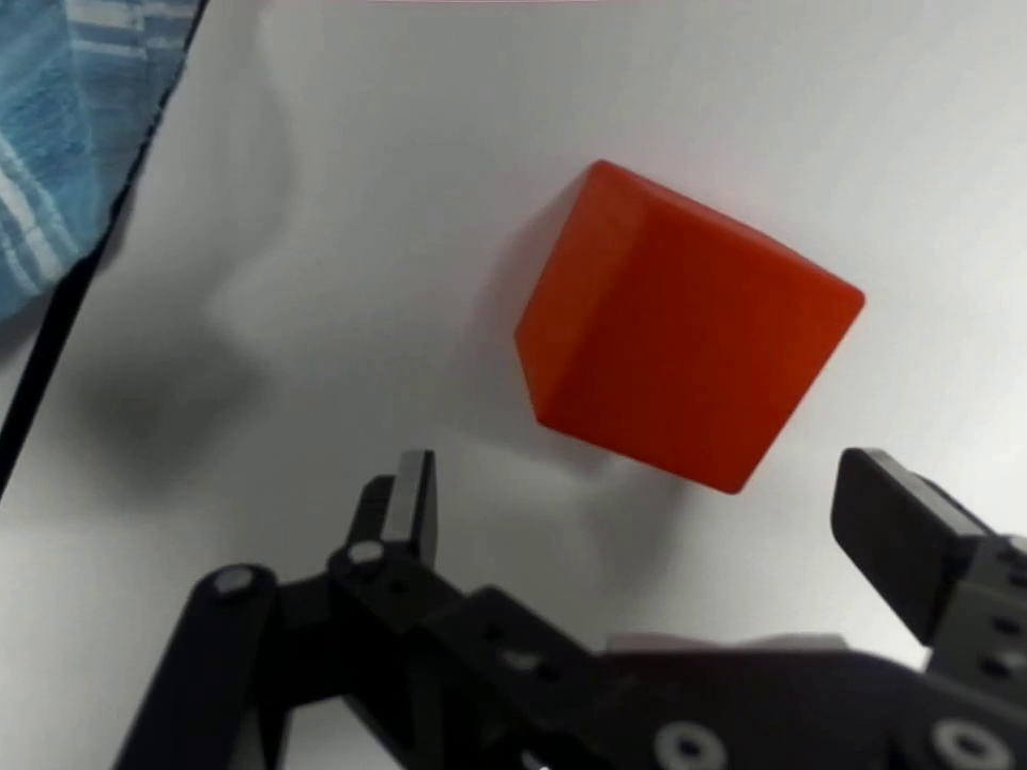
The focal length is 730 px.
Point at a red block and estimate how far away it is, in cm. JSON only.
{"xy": [688, 332], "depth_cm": 14.0}
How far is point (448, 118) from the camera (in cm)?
16.8
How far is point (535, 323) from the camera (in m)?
0.175
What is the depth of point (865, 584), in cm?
23.5
